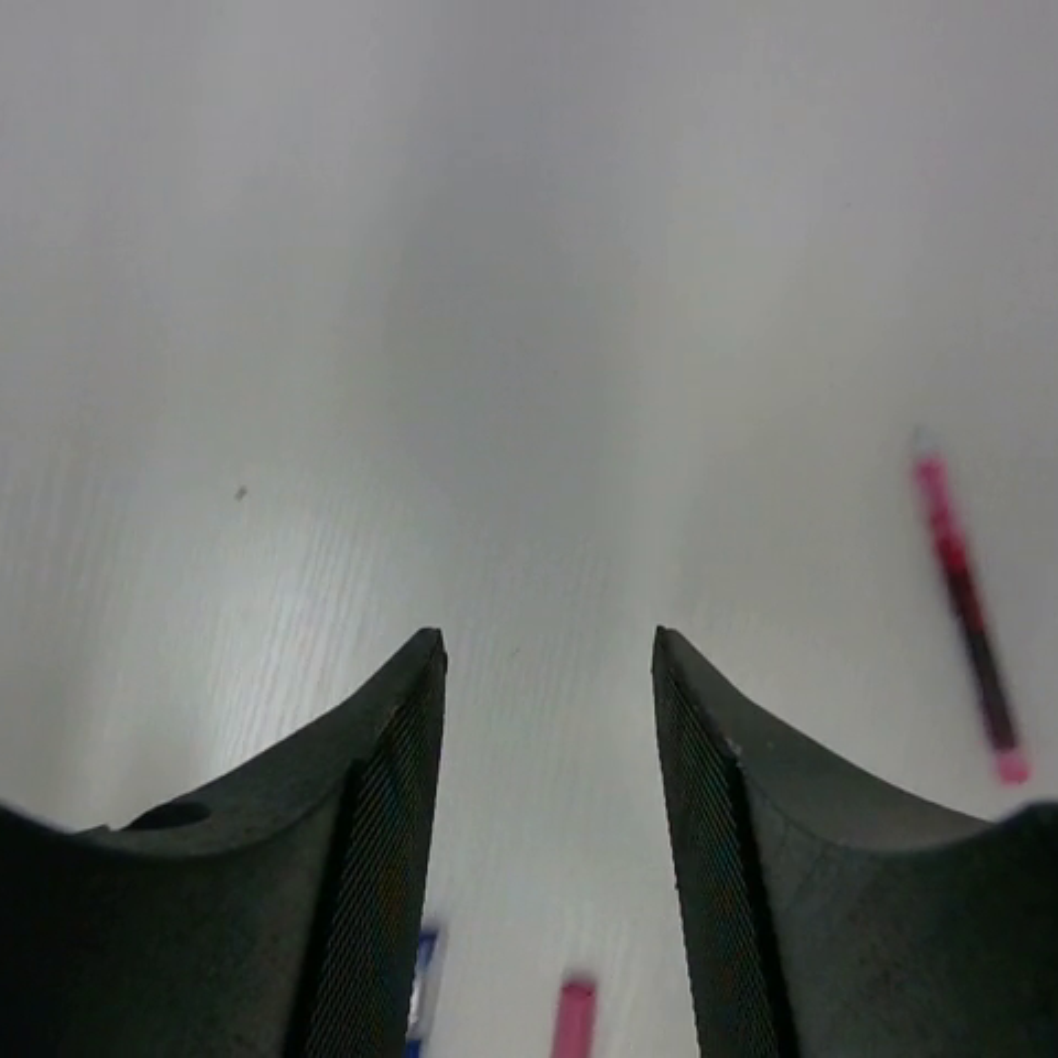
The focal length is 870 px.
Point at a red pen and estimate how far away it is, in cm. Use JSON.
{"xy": [929, 468], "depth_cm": 29.3}
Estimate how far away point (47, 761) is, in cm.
29.9
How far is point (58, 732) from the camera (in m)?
0.299
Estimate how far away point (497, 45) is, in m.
0.298
